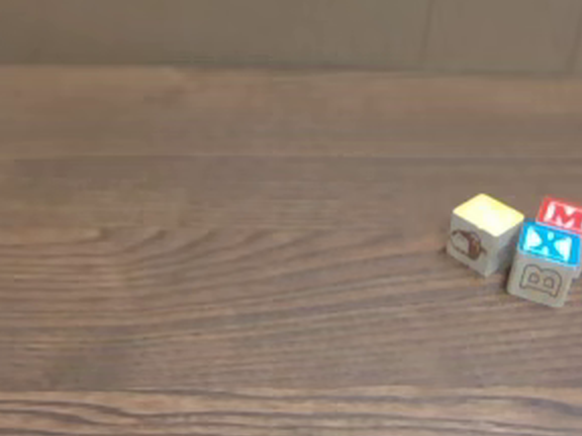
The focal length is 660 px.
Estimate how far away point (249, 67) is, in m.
0.616
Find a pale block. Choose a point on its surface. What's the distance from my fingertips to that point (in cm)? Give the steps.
Where the fingertips would meet: at (269, 386), depth ≈ 9.5 cm
Pale block: at (486, 221), depth ≈ 36.3 cm
Ahead = object depth - fingertip depth = 36.3 - 9.5 = 26.8 cm
Right of the fingertips ≈ 11.7 cm
Down from the fingertips ≈ 0.3 cm
Distance = √(ahead² + right² + down²) = √(26.8² + 11.7² + 0.3²) = 29.2 cm
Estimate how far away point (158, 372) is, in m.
0.302
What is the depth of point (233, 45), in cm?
61.8
